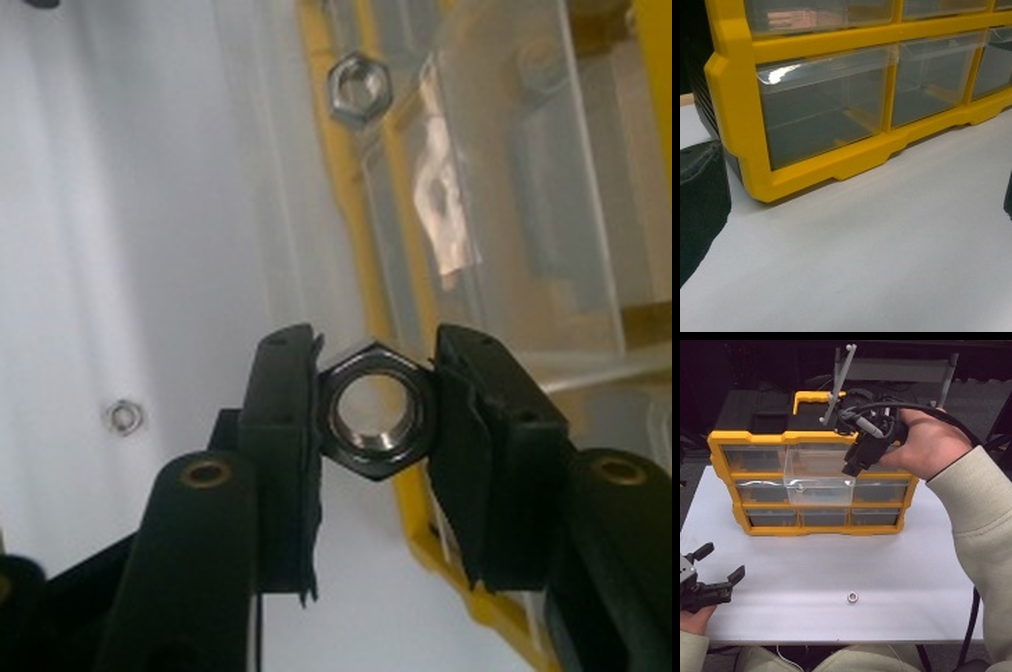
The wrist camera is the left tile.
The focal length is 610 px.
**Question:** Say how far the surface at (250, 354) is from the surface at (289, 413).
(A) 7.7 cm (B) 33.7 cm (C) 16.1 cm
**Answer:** (B) 33.7 cm

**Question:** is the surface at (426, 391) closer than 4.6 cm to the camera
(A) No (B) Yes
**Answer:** (A) No

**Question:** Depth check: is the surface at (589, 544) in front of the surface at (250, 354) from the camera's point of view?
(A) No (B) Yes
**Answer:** (B) Yes

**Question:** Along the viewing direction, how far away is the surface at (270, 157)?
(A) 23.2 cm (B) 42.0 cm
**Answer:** (B) 42.0 cm

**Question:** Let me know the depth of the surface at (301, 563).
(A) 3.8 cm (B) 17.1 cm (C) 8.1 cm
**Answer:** (C) 8.1 cm

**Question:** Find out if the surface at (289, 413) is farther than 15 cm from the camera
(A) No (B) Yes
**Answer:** (A) No

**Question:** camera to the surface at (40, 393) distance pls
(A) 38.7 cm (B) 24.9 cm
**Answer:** (A) 38.7 cm

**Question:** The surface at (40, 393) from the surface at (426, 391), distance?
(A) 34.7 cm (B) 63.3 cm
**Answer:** (A) 34.7 cm

